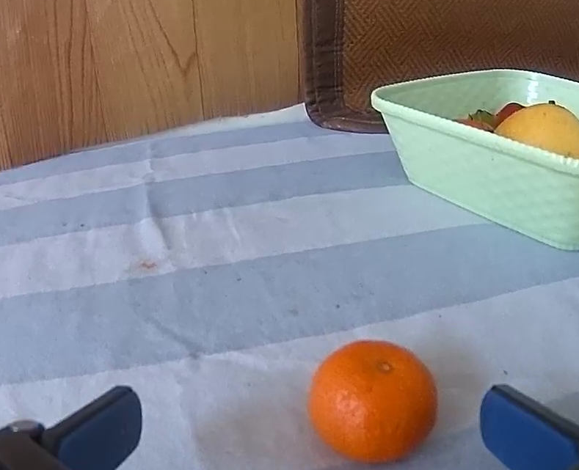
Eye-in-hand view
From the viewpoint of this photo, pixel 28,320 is two hundred twenty-four millimetres away.
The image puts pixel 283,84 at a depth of four hundred eighty-six millimetres.
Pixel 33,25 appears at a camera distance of three hundred ninety-eight millimetres.
